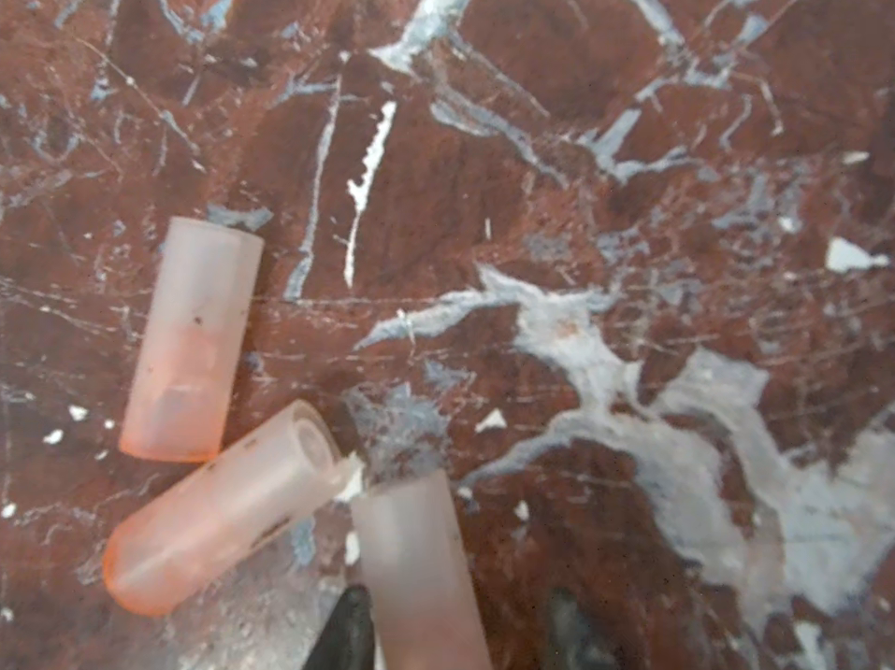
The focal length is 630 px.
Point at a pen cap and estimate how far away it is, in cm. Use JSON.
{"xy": [176, 416], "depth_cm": 10.5}
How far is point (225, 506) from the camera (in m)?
0.099
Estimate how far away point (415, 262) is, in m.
0.110
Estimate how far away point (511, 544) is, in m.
0.100
